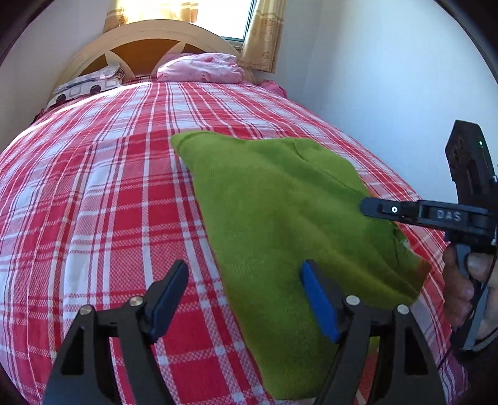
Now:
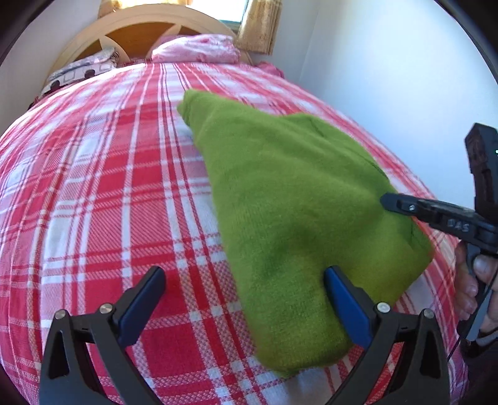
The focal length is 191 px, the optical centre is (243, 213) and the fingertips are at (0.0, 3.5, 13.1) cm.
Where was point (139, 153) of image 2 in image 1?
[153, 188]
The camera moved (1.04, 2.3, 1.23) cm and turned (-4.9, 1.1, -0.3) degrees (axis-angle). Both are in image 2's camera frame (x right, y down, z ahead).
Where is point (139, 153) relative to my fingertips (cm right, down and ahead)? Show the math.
Match in image 1: (153, 188)
Lens distortion: too large to triangulate
Depth ~ 20.0 cm
Right of the camera ~ -12.6 cm
Down from the camera ~ -7.3 cm
Offset = (right, down, depth) - fingertips = (-12.6, -7.3, 20.0) - (0.0, 3.5, 13.1) = (-12.6, -10.8, 6.9) cm
Between the fingers? no
